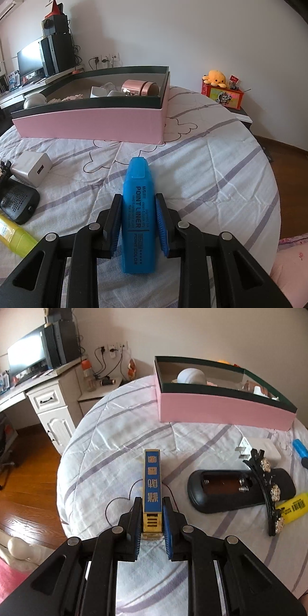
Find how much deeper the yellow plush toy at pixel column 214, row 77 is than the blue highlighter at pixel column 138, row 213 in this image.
82.0 centimetres.
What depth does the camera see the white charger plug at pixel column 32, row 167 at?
11.6 centimetres.
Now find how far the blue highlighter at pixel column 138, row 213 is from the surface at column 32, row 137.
24.0 centimetres.
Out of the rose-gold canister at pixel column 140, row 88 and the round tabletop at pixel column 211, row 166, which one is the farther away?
The rose-gold canister.
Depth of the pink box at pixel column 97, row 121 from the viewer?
16.3 centimetres.
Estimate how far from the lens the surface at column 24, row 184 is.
11.0 centimetres.
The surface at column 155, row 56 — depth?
102.8 centimetres.
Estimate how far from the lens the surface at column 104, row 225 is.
7.5 centimetres.
